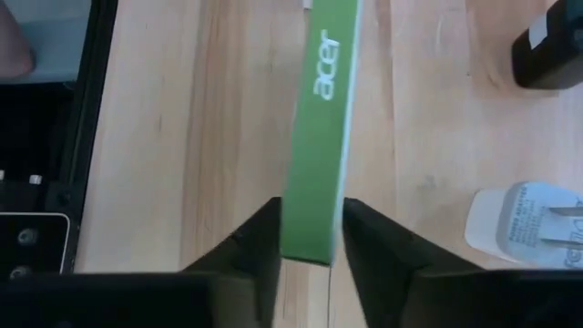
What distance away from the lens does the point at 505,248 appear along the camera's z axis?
118 mm

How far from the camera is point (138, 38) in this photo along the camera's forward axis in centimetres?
20.8

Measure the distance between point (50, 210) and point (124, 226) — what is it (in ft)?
0.143

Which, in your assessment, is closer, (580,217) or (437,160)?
(580,217)

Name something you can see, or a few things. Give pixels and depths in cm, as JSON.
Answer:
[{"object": "green-edged card-reader box", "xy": [320, 137], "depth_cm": 8.3}, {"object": "white plug adapter", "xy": [522, 226], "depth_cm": 11.6}]

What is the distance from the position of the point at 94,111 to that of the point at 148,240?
98 millimetres

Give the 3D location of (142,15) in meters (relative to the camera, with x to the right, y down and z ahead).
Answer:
(-0.107, -0.107, 0.212)

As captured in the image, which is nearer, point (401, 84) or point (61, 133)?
point (401, 84)

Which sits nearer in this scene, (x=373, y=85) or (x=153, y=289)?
(x=153, y=289)

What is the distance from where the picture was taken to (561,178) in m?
0.152

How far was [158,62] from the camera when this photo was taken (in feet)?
0.662

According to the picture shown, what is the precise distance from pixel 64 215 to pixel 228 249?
6.35 inches

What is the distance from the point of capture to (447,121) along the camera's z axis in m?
0.166

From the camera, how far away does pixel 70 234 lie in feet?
0.573

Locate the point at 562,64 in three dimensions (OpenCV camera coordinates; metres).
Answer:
(0.130, -0.047, 0.139)

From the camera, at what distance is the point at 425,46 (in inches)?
6.95

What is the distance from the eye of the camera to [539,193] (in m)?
0.117

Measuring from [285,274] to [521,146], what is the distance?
146 mm
